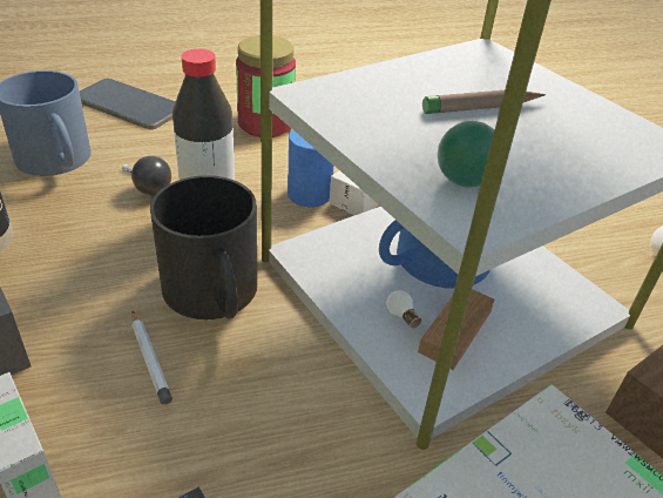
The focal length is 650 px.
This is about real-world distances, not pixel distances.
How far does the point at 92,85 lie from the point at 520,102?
0.72 meters

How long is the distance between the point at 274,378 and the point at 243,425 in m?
0.05

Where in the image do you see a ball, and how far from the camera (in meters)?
(465,153), 0.400 meters

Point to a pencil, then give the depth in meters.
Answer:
(151, 361), 0.519 meters

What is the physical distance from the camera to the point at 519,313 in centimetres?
57.9

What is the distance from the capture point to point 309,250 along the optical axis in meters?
0.63

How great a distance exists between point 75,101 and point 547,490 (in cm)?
59.3

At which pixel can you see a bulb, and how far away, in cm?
[403,308], 55.0 cm

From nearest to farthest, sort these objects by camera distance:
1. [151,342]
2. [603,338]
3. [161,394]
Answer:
[161,394] < [151,342] < [603,338]

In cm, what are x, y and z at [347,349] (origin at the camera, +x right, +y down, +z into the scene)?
(1.4, 8.4, 54.5)

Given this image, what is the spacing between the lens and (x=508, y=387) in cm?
52.0

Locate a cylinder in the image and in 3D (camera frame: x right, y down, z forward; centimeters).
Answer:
[308,174], at (-2.5, -7.8, 67.7)

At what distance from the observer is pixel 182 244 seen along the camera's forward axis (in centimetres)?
51.6

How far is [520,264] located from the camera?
0.63m

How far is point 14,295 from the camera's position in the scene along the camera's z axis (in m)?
0.58

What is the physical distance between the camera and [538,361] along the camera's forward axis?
53.8 cm

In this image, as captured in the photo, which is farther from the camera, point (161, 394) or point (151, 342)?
point (151, 342)

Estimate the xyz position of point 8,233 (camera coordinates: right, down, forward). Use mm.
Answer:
(-315, -15, 626)

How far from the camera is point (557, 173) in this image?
1.471 ft

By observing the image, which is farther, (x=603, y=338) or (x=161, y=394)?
(x=603, y=338)

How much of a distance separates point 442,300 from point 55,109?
17.62 inches
